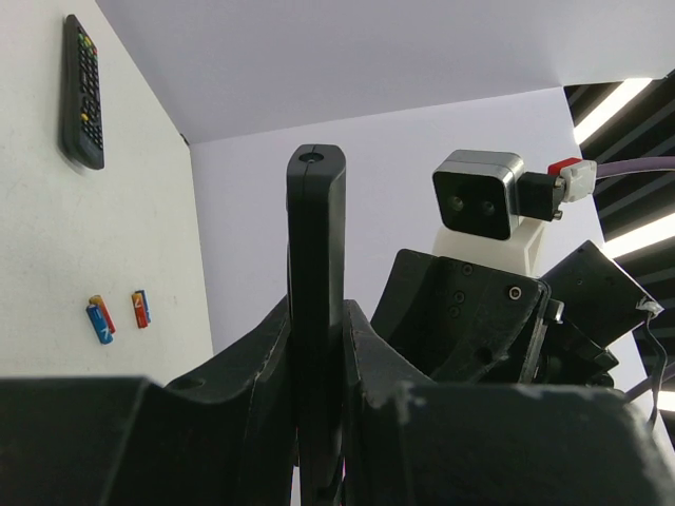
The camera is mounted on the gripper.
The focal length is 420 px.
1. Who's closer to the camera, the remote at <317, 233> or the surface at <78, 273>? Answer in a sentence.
Depth-wise, of the remote at <317, 233> and the surface at <78, 273>, the nearer is the remote at <317, 233>.
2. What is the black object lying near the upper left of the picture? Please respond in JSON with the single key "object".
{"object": "remote control"}
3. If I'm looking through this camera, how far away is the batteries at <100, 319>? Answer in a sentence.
Measured from the camera, the batteries at <100, 319> is 40.7 cm away.
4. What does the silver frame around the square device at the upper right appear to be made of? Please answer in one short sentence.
The silver frame appears to be made of metal.
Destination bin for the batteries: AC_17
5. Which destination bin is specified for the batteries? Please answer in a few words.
Bin AC_17
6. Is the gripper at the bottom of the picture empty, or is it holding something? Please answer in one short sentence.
The gripper is holding a slim black object.
